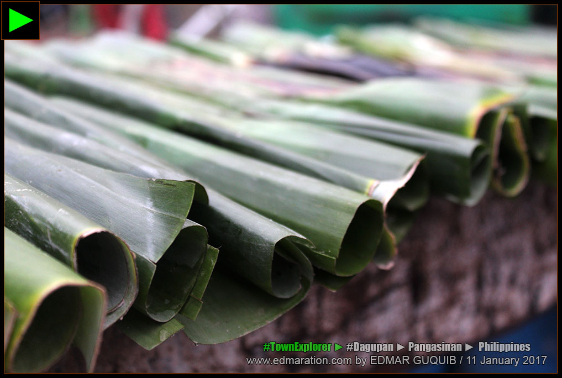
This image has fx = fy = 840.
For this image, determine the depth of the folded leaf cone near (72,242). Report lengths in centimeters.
Its depth is about 78.5 cm.

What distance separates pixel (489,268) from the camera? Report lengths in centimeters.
About 113.0 cm from the camera.

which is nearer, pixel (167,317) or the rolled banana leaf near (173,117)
Pixel (167,317) is the nearer one.

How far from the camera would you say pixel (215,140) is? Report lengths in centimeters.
Depth: 96.2 cm.

